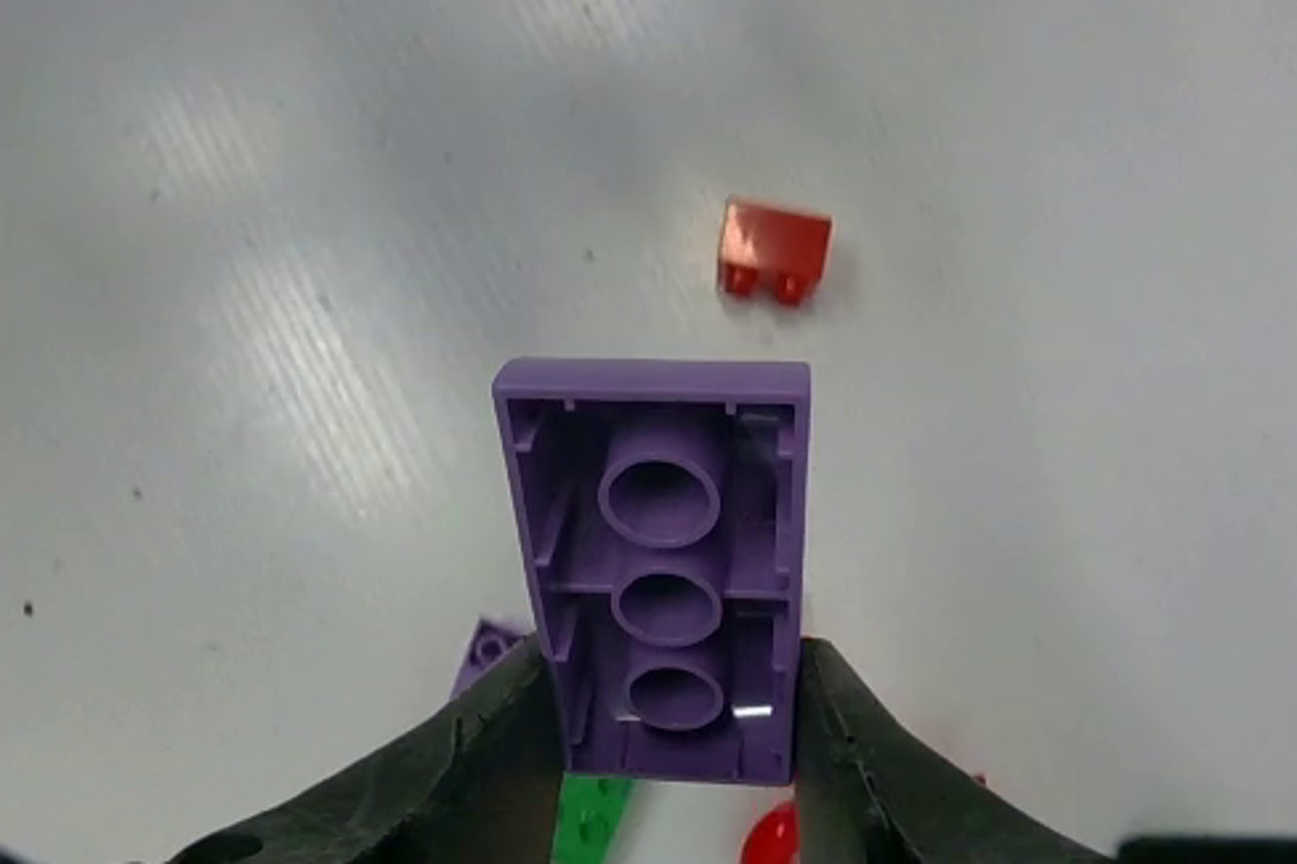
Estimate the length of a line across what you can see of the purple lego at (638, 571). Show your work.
Physical size: about 3.4 cm
Opposite edges: (524, 570), (801, 573)
Apparent size = sqrt((801 - 524)^2 + (573 - 570)^2) = 277 px
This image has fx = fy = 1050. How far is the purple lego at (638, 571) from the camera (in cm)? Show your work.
Distance from the camera = focal length * physical size / apparent size = 1050 * 3.4 / 277 = 12.9 cm
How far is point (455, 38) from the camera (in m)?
0.333
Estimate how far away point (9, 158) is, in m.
0.334
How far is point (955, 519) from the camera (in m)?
0.343
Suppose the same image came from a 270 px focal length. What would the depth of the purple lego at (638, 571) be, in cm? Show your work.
Distance from the camera = focal length * physical size / apparent size = 270 * 3.4 / 277 = 3.3 cm
